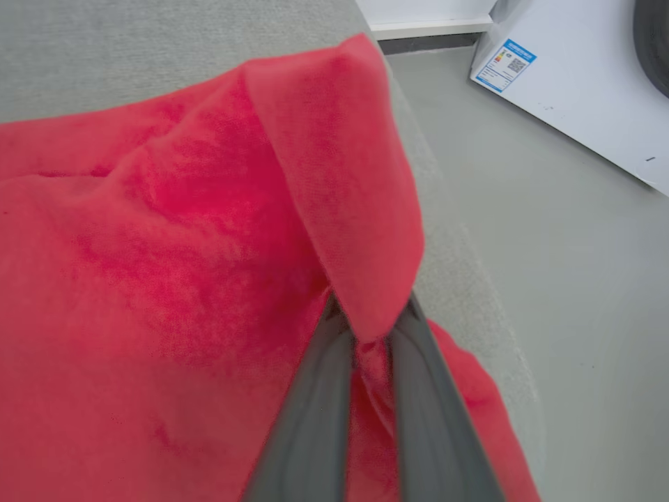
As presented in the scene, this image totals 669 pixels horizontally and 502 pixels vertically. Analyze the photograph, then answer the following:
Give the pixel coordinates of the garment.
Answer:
(134, 278)

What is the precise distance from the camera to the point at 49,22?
7.07 inches

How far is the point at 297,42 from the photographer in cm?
21.2

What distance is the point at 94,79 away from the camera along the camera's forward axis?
0.174 meters

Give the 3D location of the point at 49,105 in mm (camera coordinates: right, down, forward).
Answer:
(-133, -68, 165)

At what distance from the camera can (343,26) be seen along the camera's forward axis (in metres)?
0.227

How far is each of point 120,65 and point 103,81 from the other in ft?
0.043

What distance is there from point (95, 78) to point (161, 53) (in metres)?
0.035

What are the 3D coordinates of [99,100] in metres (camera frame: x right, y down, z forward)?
(-0.114, -0.073, 0.171)

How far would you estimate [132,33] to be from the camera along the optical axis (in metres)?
0.187

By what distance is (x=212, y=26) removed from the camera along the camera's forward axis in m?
0.201

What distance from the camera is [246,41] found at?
0.667 feet

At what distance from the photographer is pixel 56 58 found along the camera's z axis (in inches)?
6.84
